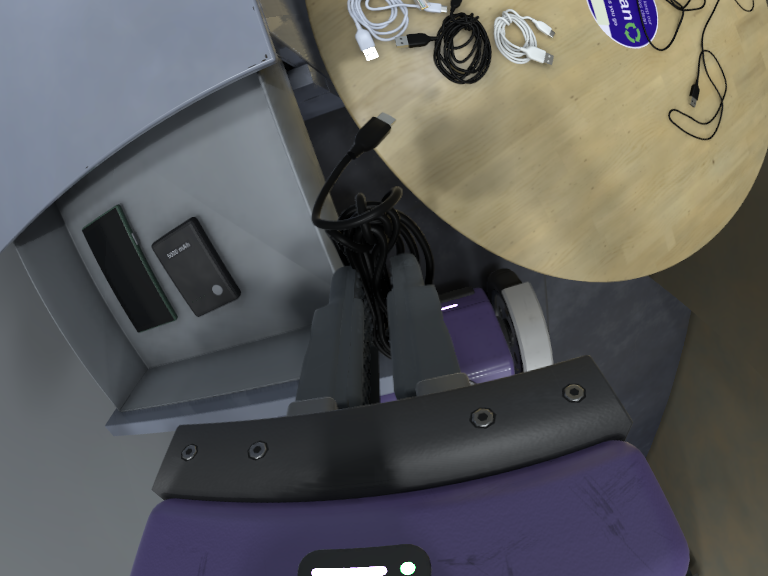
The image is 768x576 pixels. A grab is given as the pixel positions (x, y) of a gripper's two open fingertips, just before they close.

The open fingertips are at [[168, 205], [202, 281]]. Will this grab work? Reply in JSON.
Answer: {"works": false, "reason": "finger_hits_object"}

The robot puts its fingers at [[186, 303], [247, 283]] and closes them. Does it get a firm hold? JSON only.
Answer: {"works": true}

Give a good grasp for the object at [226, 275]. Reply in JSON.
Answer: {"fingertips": [[172, 286], [232, 253]]}

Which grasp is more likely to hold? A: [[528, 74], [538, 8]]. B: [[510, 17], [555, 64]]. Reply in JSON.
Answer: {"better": "A", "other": "finger_hits_object"}

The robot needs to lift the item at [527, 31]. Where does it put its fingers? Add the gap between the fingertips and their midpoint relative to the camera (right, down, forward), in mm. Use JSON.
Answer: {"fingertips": [[513, 71], [529, 5]], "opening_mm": 87, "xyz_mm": [150, -272, 298]}

